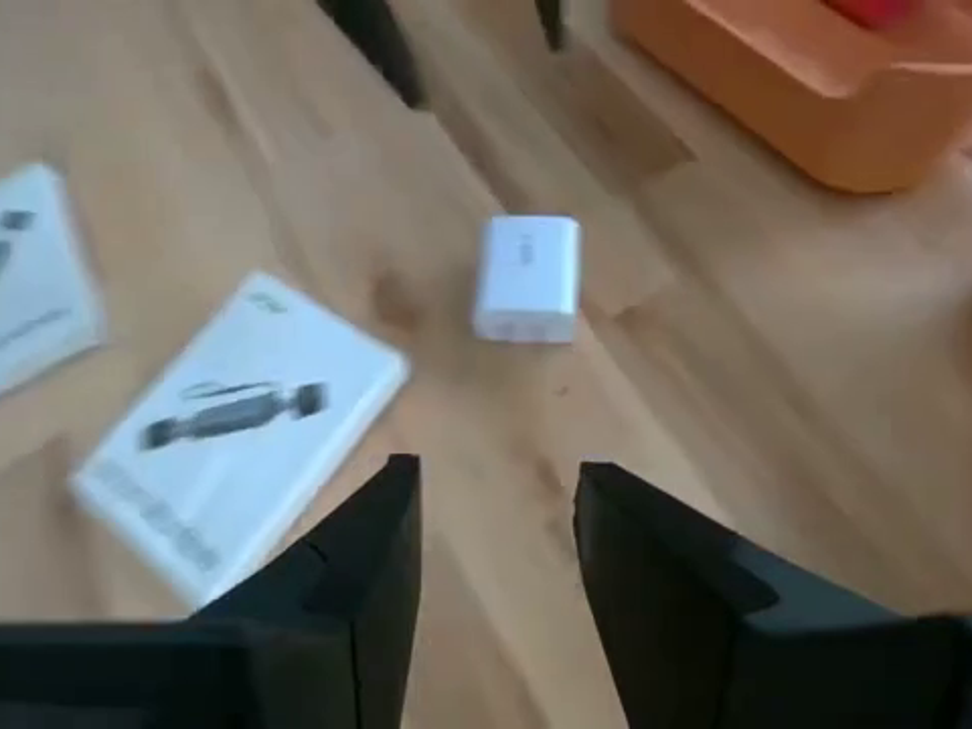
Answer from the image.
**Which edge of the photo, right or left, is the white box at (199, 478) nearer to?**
Left.

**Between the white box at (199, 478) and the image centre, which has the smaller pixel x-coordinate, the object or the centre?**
The object.

